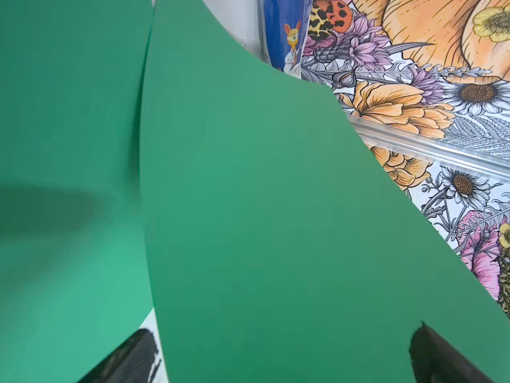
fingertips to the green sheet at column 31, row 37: 6.9 centimetres to the left, 9.1 centimetres up, 2.0 centimetres forward
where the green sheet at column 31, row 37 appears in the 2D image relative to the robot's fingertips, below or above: above
